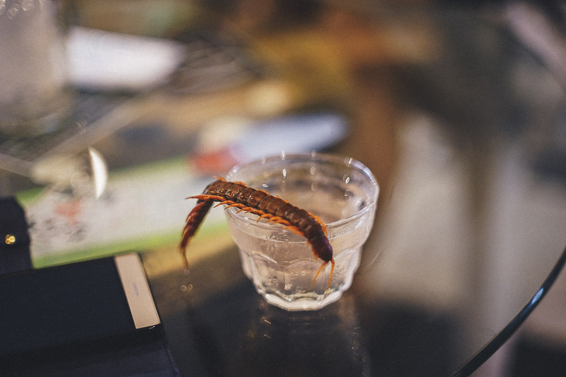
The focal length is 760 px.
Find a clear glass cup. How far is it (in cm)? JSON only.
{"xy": [292, 250], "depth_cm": 33.1}
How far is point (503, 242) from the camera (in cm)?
38.8
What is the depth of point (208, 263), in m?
0.373
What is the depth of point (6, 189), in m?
0.431
